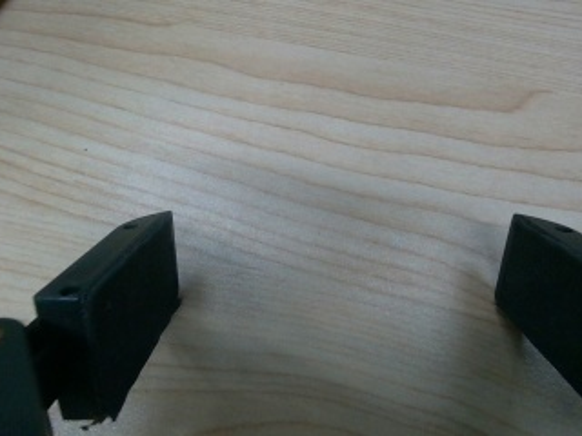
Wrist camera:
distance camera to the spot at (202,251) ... 4.2 in.
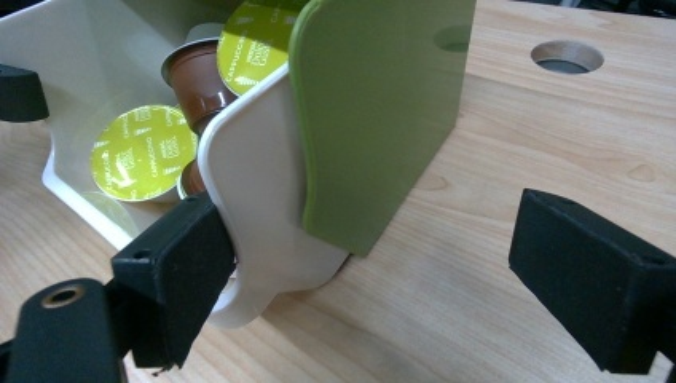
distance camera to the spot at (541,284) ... 3.3 in.
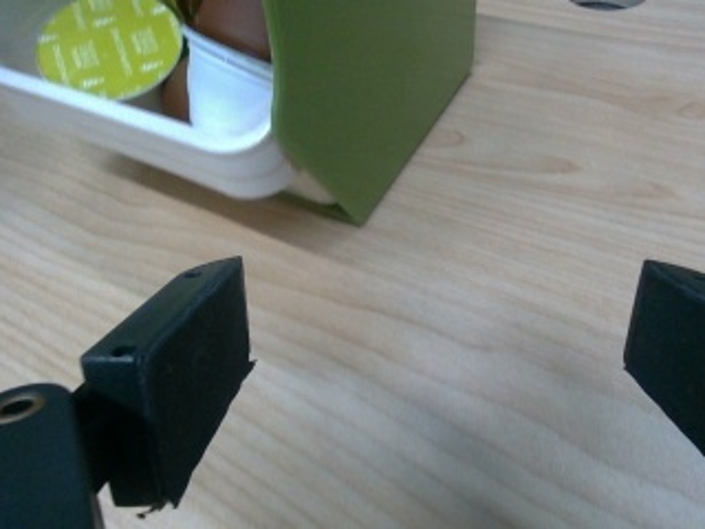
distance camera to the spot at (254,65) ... 6.1 in.
